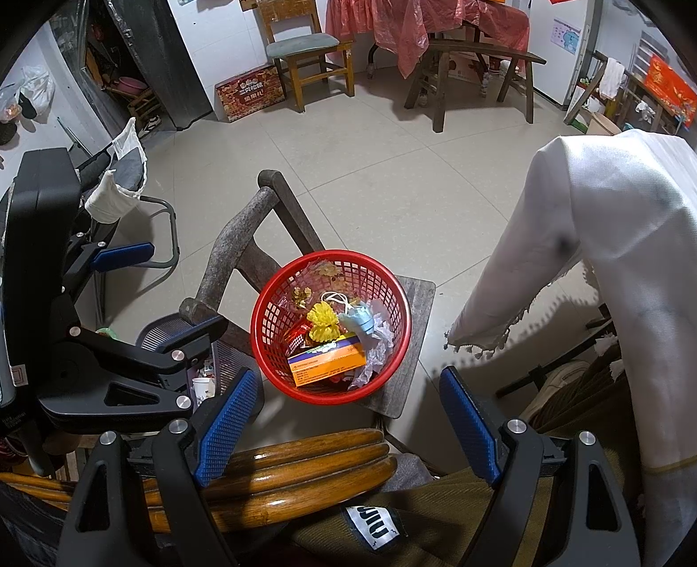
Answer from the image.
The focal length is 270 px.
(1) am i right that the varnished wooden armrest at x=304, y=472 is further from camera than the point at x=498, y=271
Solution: no
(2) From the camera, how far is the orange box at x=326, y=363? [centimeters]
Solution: 32.8 cm
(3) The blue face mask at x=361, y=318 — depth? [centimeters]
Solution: 31.6 cm
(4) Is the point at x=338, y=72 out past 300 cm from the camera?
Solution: no
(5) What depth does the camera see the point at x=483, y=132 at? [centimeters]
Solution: 114.3 cm
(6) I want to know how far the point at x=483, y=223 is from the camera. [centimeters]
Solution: 87.1 cm
